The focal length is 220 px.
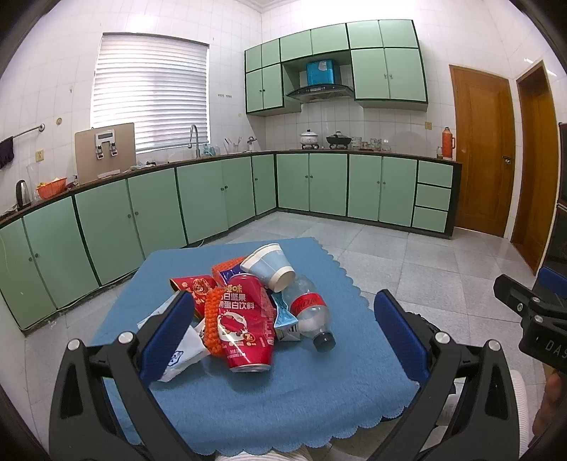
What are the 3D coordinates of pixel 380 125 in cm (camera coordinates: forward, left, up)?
(227.8, -117.2, 132.0)

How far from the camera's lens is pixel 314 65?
2.139 meters

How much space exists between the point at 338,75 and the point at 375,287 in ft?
8.363

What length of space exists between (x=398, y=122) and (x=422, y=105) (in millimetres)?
475

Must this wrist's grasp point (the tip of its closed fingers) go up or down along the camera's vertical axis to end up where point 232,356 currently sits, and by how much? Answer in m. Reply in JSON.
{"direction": "down", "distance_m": 0.133}

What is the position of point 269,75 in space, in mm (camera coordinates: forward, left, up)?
(2338, 214, 2085)

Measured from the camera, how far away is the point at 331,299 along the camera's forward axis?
41.7 cm

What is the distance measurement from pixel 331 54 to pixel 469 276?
104.83 inches

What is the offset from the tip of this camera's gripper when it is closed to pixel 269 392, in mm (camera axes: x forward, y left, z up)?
(109, 22, -185)

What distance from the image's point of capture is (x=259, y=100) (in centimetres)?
256.6

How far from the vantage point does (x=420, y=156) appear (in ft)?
5.652

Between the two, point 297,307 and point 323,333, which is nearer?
point 323,333

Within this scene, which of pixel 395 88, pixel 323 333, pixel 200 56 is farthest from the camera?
pixel 200 56

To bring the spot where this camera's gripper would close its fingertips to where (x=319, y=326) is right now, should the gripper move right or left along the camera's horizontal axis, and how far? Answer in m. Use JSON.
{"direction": "right", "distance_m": 0.055}

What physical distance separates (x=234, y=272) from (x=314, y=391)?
0.832 feet

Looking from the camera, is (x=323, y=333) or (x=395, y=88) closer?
(x=323, y=333)

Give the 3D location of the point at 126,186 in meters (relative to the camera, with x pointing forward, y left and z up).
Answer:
(1.225, 1.140, 0.328)

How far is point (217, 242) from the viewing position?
2022 mm

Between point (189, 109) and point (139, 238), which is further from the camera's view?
point (189, 109)

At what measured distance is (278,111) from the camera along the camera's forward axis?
9.005 ft

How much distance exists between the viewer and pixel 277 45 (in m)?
2.104

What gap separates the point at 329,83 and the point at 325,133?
78.7 cm

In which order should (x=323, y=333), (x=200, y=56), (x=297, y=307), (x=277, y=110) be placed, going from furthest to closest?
(x=277, y=110), (x=200, y=56), (x=297, y=307), (x=323, y=333)

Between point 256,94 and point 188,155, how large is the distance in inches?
52.69

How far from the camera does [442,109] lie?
1.767 metres

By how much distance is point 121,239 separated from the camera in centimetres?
126.1

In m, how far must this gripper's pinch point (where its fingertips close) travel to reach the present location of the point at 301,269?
0.404
